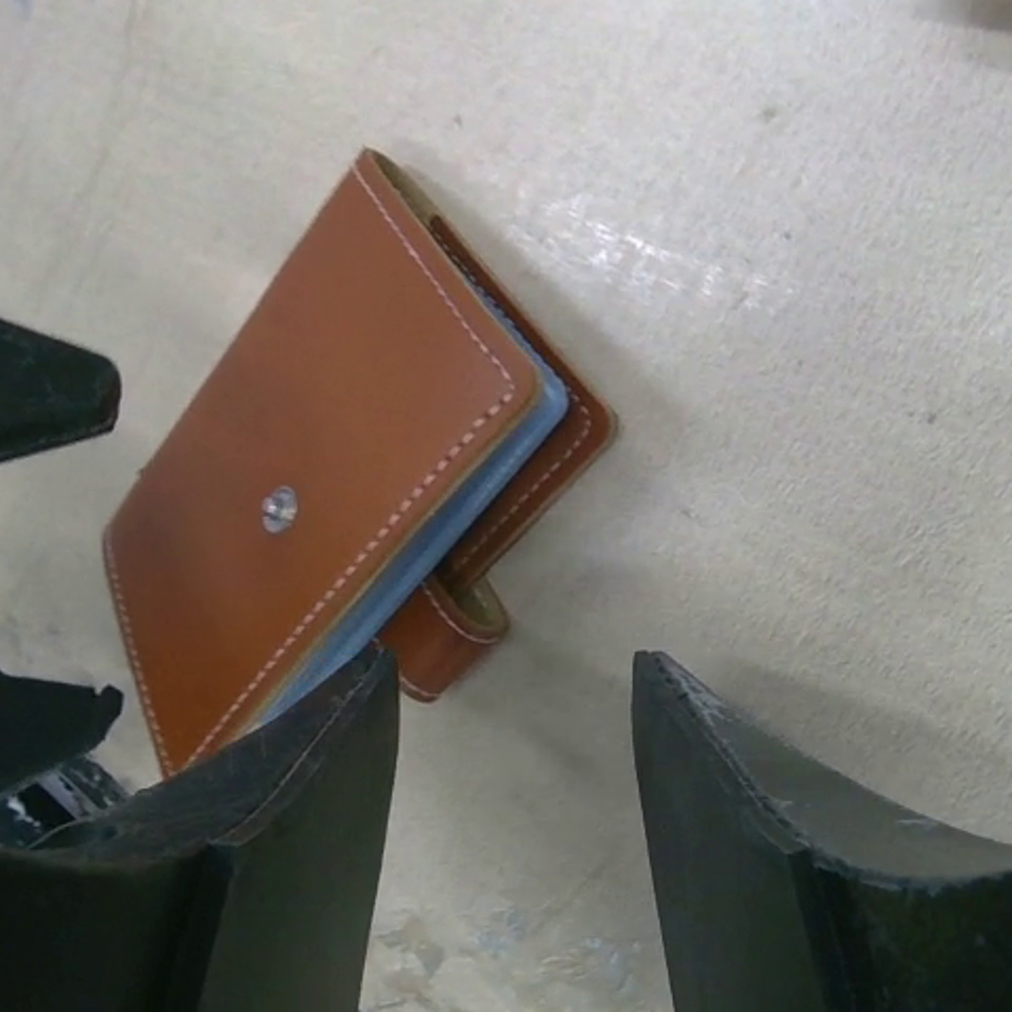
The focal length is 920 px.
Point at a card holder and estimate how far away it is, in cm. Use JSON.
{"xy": [391, 426], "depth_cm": 14.7}
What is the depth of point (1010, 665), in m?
0.14
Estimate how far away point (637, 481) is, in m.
0.17
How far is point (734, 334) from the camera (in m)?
0.15
